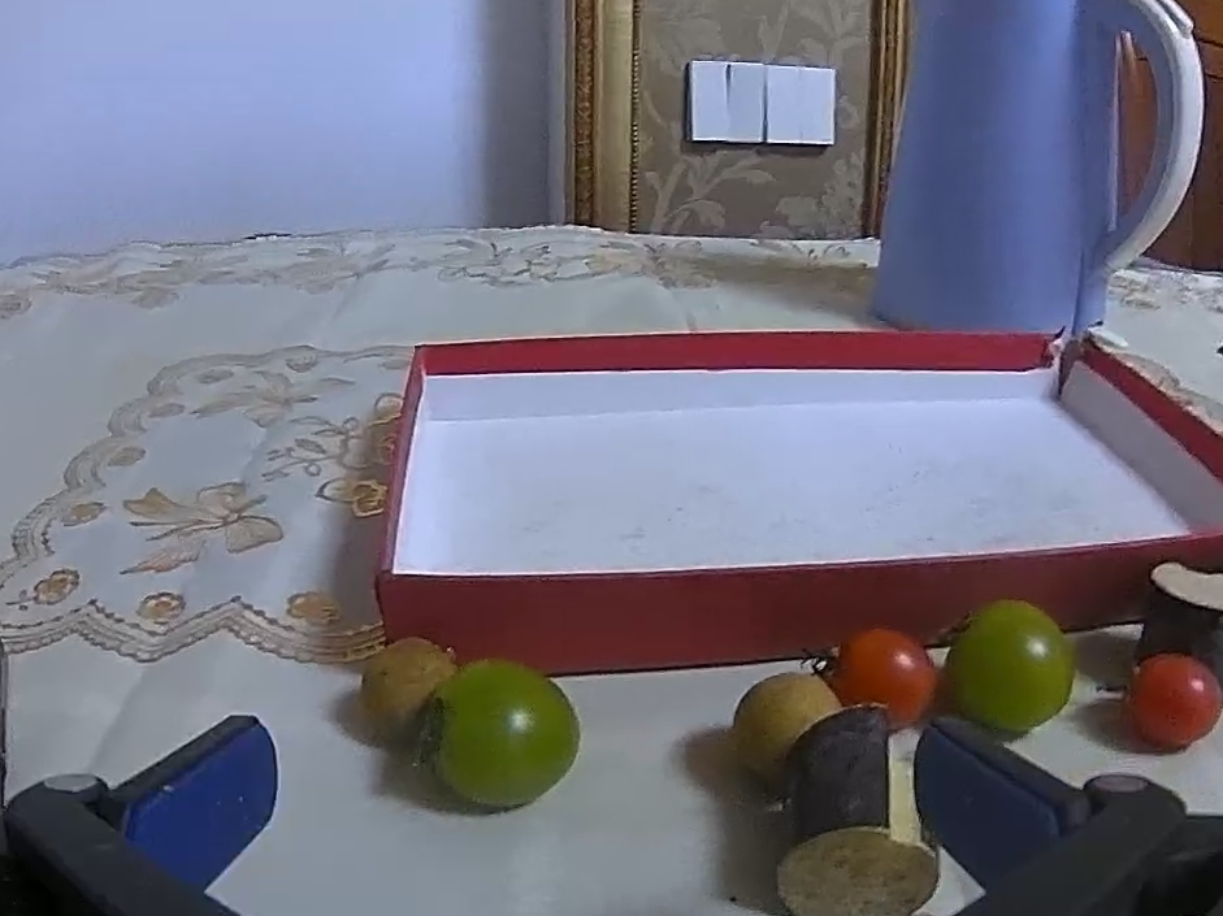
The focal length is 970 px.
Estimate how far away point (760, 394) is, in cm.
43.4
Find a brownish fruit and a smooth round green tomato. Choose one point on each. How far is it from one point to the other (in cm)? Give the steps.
Brownish fruit: at (404, 673), depth ≈ 23.5 cm
Smooth round green tomato: at (1011, 661), depth ≈ 23.1 cm
Difference in the image plane ≈ 15.5 cm
Depth difference = 23.5 - 23.1 = 0.4 cm
Straight-line distance = √(difference in the image plane² + depth difference²) = √(15.5² + 0.4²) = 15.5 cm
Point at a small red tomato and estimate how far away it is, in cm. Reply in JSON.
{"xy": [1178, 702], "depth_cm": 22.3}
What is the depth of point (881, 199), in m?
1.09
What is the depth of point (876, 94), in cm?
103.3
